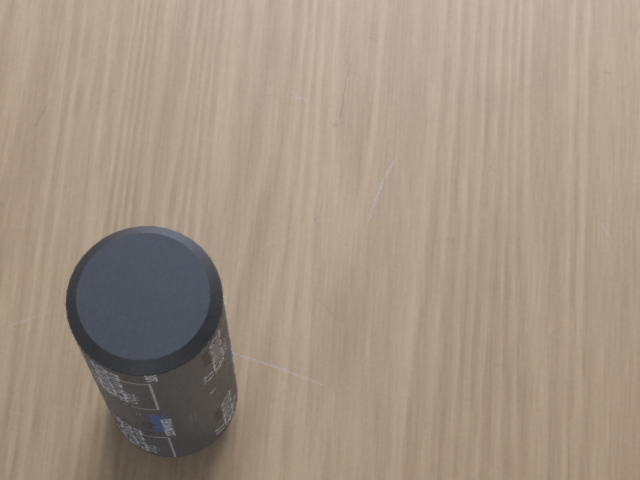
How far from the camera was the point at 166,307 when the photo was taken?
0.525 meters

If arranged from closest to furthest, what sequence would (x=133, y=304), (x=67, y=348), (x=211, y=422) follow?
1. (x=133, y=304)
2. (x=211, y=422)
3. (x=67, y=348)

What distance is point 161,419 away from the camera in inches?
22.78

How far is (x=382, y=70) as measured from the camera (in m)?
0.705

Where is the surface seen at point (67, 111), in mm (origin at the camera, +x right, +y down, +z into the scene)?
(-112, -57, 696)

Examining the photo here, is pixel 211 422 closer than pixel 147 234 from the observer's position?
No

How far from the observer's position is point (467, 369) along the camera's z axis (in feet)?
2.156

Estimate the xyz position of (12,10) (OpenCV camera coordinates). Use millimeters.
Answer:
(-140, -104, 714)

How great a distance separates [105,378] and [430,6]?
0.265m

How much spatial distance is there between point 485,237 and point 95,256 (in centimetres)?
20.8

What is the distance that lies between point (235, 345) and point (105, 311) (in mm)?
142

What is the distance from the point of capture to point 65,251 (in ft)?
2.210

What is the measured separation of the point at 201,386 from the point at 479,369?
14.6 centimetres

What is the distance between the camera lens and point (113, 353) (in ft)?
1.703

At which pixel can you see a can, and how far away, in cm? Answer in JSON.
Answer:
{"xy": [155, 338], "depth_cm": 52.1}

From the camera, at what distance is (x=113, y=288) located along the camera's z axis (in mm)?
527

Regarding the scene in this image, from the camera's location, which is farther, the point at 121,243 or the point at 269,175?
the point at 269,175

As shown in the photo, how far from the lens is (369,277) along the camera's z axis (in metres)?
0.671
